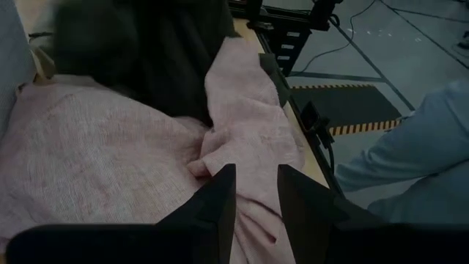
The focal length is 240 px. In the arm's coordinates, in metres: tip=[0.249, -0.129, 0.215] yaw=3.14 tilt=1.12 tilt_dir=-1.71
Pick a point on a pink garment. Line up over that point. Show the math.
Pink garment: at (103, 160)
Going straight down, the gripper lands at: (210, 253)
Error right in the picture ≈ -0.106 m
Error up in the picture ≈ 0.070 m
Picture right, in the arm's axes = (cos(yaw), sin(yaw)) = (cos(3.14), sin(3.14)) = (-1.000, 0.002)
Picture up, in the arm's axes = (-sin(yaw), cos(yaw)) = (-0.002, -1.000)
Move = error right * picture right + error up * picture up = -0.106 * (-1.000, 0.002) + 0.070 * (-0.002, -1.000) = (0.106, -0.070) m
New position = tip + move = (0.249, -0.129) + (0.106, -0.070) = (0.355, -0.199) m
Distance to move = sqrt(0.106^2 + (-0.070)^2) = 0.127 m
Lined up already (within 0.02 m)? 0.127 >= 0.02, so no
